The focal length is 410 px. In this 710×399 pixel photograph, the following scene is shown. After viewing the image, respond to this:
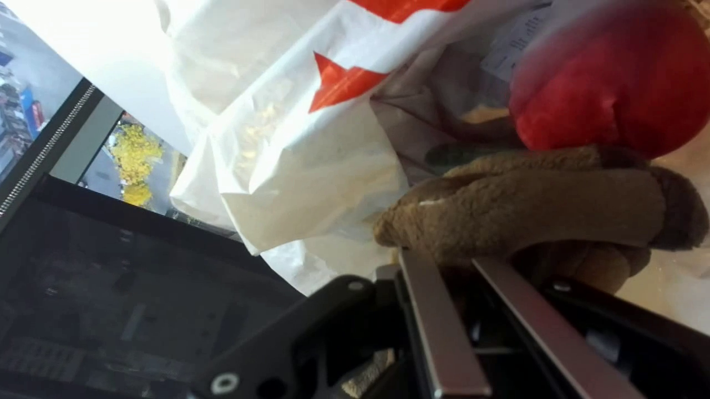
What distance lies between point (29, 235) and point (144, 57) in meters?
0.782

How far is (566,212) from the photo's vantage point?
12.7 cm

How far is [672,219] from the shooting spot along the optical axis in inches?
5.06

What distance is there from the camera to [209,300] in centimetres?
94.2

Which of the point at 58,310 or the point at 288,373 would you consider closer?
the point at 288,373

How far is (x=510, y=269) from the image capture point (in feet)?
0.405

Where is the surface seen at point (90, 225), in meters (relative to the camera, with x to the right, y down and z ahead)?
(-0.576, 0.051, 0.884)

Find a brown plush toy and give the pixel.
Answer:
(533, 204)

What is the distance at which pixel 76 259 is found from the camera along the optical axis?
2.788 ft

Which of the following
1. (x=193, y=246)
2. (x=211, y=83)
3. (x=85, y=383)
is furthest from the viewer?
(x=193, y=246)

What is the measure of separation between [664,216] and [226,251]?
3.189 feet

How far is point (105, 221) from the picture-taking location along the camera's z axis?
900 mm

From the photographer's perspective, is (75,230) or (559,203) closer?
(559,203)

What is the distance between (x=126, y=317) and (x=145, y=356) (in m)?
0.091

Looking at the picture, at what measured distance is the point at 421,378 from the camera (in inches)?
3.23

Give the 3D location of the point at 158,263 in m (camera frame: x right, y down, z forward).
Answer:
(-0.446, 0.140, 0.920)

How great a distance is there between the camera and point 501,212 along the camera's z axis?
0.417 feet

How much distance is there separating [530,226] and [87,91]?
1157 mm
